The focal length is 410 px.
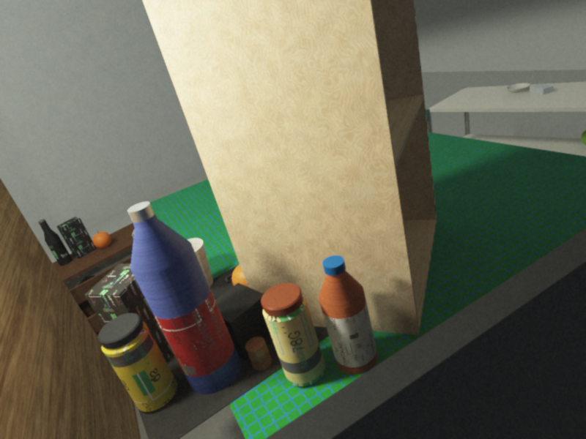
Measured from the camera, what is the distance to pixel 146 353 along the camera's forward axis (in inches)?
23.44

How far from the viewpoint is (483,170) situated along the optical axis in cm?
108.2

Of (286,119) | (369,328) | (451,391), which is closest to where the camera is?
(451,391)

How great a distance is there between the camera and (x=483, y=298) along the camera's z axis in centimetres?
24.4

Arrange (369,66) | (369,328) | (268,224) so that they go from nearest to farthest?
(369,66) < (369,328) < (268,224)

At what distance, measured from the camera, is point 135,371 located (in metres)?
0.590

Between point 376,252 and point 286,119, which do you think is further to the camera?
point 376,252

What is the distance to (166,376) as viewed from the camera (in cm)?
63.0

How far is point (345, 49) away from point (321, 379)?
17.99 inches

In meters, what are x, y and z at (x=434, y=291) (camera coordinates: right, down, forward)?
(0.249, 0.127, 0.715)

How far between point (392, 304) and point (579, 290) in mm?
377

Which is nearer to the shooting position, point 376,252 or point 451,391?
point 451,391

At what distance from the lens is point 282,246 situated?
2.115 feet

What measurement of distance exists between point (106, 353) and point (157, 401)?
114mm

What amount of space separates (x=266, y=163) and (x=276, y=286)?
0.578 ft

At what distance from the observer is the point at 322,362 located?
607 mm

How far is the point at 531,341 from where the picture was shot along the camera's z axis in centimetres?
24.8

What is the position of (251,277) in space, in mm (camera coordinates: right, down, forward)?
(-72, 101, 707)

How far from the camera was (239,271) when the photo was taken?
0.816 meters

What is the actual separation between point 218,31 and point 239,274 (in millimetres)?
462

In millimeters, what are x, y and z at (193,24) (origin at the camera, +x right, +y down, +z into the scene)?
(-125, -246, 512)

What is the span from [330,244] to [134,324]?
308mm
